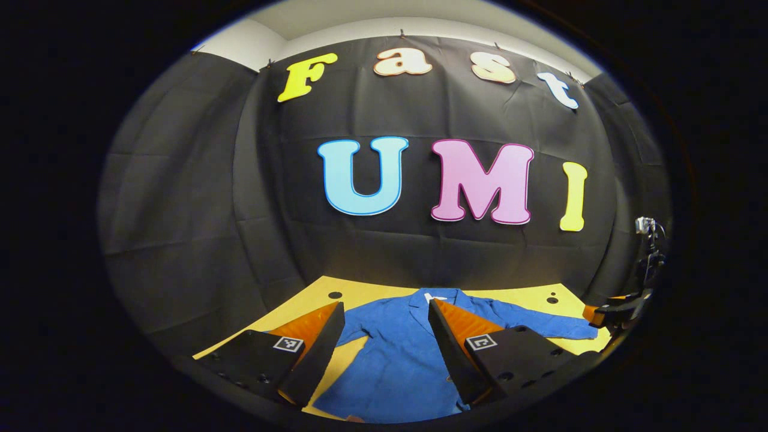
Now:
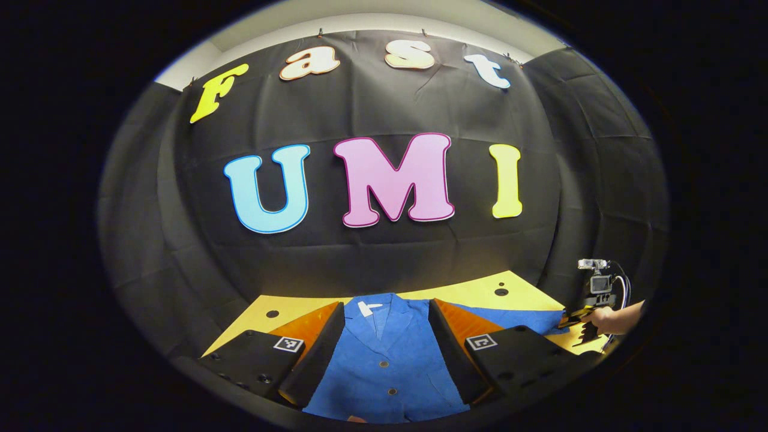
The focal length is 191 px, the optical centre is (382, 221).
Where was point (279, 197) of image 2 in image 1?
[373, 182]
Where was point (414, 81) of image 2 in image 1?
[500, 94]
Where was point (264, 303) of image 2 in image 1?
[327, 284]
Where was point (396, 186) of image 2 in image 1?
[485, 188]
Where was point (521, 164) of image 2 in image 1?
[587, 183]
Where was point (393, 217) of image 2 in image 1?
[478, 216]
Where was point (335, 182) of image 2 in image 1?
[428, 176]
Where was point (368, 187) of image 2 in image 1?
[460, 185]
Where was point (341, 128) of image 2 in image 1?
[438, 128]
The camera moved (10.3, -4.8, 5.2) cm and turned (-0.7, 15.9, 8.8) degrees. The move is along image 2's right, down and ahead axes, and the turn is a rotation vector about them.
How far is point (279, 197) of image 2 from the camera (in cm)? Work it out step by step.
In image 1: (373, 182)
Lens distortion: too large to triangulate
Depth ≈ 55.3 cm
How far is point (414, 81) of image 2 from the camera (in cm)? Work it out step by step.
In image 1: (500, 94)
Lens distortion: too large to triangulate
Depth ≈ 46.0 cm
